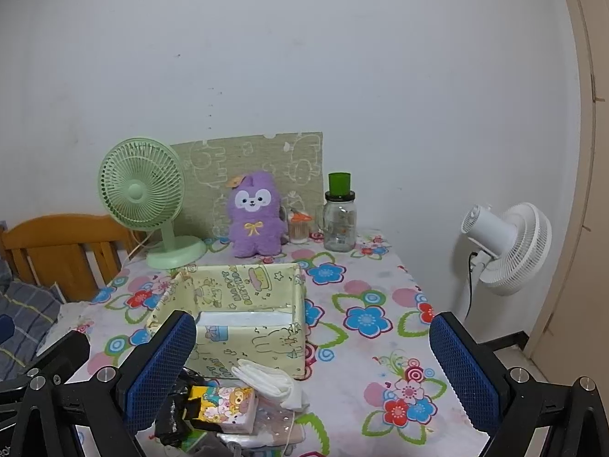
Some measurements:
If I nudge the green lid away from the white floor fan near <514, 240>, which way does it travel in the photo, left or right? Answer: Left.
In image pixel coordinates, with x growing rightward, does the green desk fan near <142, 176> have a smaller x value than the white floor fan near <514, 240>? Answer: Yes.
In a horizontally flipped copy of this photo, which side of the purple plush toy would the green desk fan near <142, 176> be on: left or right? Answer: Right.
